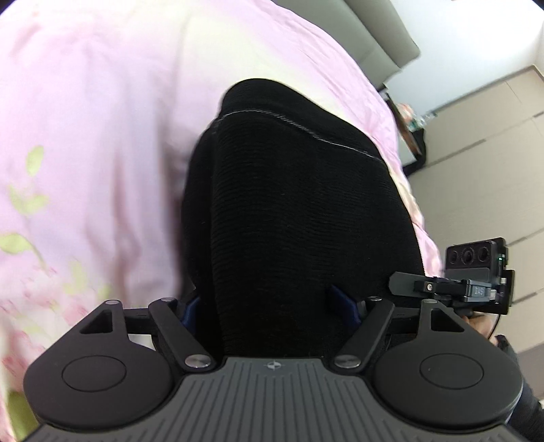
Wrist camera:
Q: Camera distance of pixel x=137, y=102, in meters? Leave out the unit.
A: 0.192
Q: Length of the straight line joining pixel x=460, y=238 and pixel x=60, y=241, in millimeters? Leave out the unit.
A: 2059
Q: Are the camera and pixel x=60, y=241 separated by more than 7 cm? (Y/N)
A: Y
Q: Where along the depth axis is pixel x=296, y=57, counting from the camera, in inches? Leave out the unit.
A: 21.9
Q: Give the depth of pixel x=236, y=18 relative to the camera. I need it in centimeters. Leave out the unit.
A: 39.3
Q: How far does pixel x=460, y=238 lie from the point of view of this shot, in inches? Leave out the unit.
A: 59.2
